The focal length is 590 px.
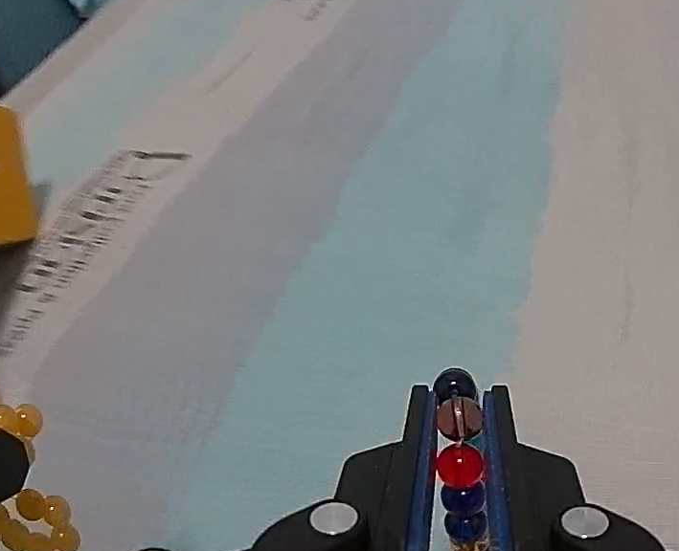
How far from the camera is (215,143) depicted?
1.784 feet

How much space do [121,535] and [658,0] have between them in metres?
0.77

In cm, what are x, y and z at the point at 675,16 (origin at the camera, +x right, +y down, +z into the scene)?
(38.5, -31.3, 56.7)

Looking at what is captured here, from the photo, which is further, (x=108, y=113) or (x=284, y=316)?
(x=108, y=113)

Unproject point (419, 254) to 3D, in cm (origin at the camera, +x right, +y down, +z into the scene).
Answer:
(5.1, -1.3, 37.2)

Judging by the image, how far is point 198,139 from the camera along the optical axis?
56.1 centimetres

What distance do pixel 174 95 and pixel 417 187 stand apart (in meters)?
0.37

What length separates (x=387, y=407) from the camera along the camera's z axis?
29.4cm

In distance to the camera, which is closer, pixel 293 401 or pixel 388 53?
pixel 293 401

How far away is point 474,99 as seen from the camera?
50.6cm

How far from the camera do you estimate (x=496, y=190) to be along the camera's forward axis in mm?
405

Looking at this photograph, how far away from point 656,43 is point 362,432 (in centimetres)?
52.3

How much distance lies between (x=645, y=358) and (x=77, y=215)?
0.48m

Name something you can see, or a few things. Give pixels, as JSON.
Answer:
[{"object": "multicoloured bead bracelet", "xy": [462, 472]}, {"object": "yellow bracelet", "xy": [33, 524]}]

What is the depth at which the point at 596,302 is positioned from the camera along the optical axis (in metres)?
0.31

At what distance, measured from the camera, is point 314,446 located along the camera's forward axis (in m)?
0.29

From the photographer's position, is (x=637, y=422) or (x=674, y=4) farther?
(x=674, y=4)

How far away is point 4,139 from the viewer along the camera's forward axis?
17.71 inches
